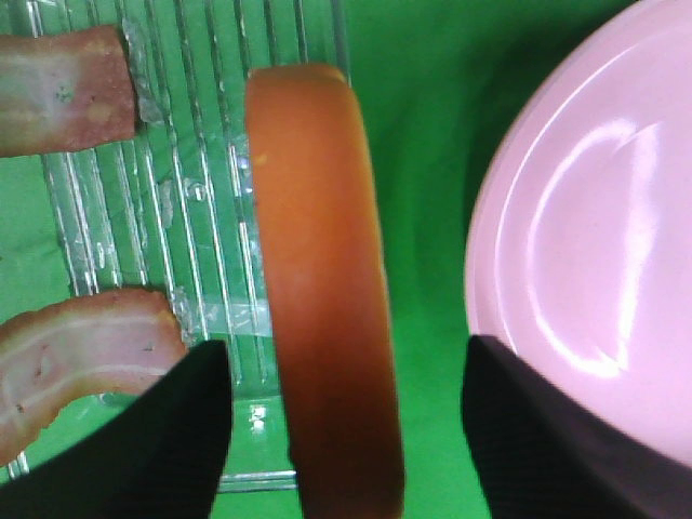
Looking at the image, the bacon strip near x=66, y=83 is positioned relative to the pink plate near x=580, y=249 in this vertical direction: up.
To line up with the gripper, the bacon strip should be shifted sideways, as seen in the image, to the right.
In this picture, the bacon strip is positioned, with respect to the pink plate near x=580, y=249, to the left.
